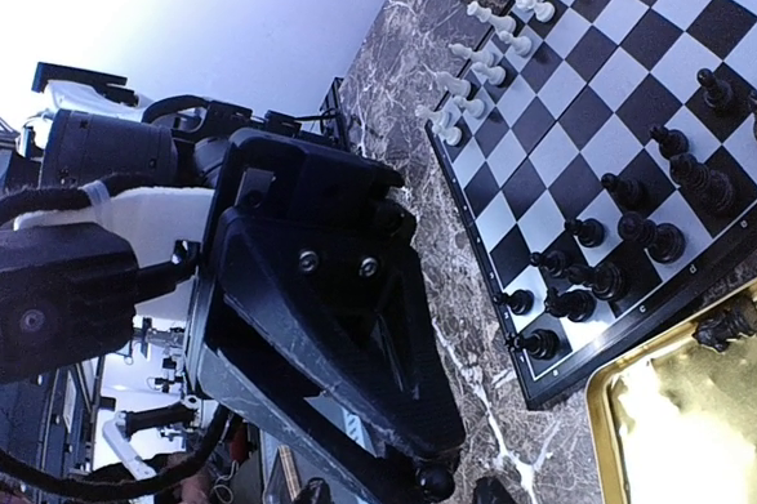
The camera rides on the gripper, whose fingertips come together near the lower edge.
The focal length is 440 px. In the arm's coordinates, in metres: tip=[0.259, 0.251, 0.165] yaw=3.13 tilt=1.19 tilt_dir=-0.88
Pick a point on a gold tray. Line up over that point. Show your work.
Gold tray: at (709, 437)
Spot straight below the gripper: (407, 498)
Offset right in the image ≈ 0.015 m
Offset up in the image ≈ 0.000 m
Image right, in the arm's axes = (cos(yaw), sin(yaw)) = (cos(3.13), sin(3.13)) = (-1.000, 0.012)
Image up, in the arm's axes = (-sin(yaw), cos(yaw)) = (-0.012, -1.000)
Move = offset right × image right + offset up × image up = 0.015 × (-1.000, 0.012) + 0.000 × (-0.012, -1.000) = (-0.015, 0.000) m
New position = tip + move = (0.259, 0.251) + (-0.015, 0.000) = (0.244, 0.251) m
Distance to move = √((-0.015)² + 0.000²) = 0.015 m
Lined up before the move (within 0.02 m)? 0.015 < 0.02, so yes
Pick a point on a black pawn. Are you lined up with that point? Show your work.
Black pawn: at (663, 240)
Spot straight below the gripper: (407, 498)
Offset right in the image ≈ 0.015 m
Offset up in the image ≈ 0.089 m
Image right, in the arm's axes = (cos(yaw), sin(yaw)) = (cos(3.13), sin(3.13)) = (-1.000, 0.012)
Image up, in the arm's axes = (-sin(yaw), cos(yaw)) = (-0.012, -1.000)
Move = offset right × image right + offset up × image up = 0.015 × (-1.000, 0.012) + 0.089 × (-0.012, -1.000) = (-0.016, -0.089) m
New position = tip + move = (0.259, 0.251) + (-0.016, -0.089) = (0.243, 0.162) m
Distance to move = √((-0.016)² + (-0.089)²) = 0.090 m
Lined up (within 0.02 m)? 0.090 ≥ 0.02, so no
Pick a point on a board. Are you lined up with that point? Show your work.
Board: at (609, 70)
Spot straight below the gripper: (407, 498)
Offset right in the image ≈ 0.010 m
Offset up in the image ≈ 0.204 m
Image right, in the arm's axes = (cos(yaw), sin(yaw)) = (cos(3.13), sin(3.13)) = (-1.000, 0.012)
Image up, in the arm's axes = (-sin(yaw), cos(yaw)) = (-0.012, -1.000)
Move = offset right × image right + offset up × image up = 0.010 × (-1.000, 0.012) + 0.204 × (-0.012, -1.000) = (-0.012, -0.204) m
New position = tip + move = (0.259, 0.251) + (-0.012, -0.204) = (0.247, 0.047) m
Distance to move = √((-0.012)² + (-0.204)²) = 0.204 m
Lined up (within 0.02 m)? 0.204 ≥ 0.02, so no
